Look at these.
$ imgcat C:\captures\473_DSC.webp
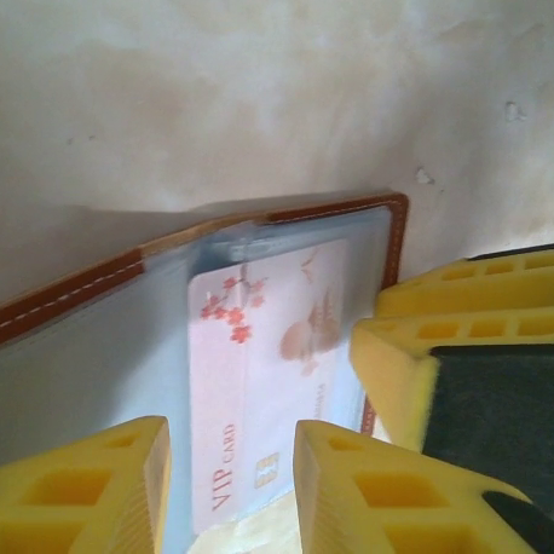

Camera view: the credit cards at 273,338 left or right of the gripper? right
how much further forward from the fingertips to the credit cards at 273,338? 1.7in
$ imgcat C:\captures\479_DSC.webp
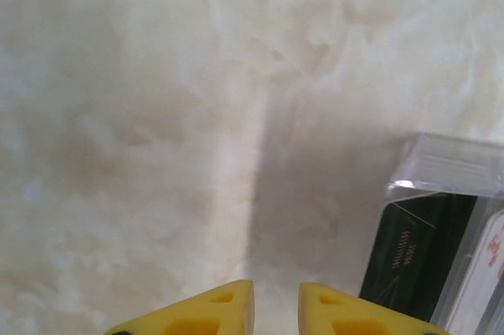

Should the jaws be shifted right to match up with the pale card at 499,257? yes
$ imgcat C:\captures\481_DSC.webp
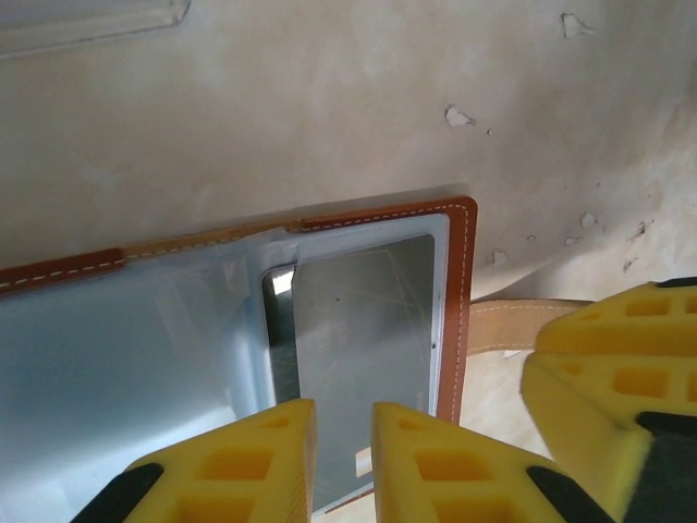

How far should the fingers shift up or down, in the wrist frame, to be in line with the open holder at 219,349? 0.2in up
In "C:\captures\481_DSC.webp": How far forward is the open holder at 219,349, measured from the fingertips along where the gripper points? 0.7in
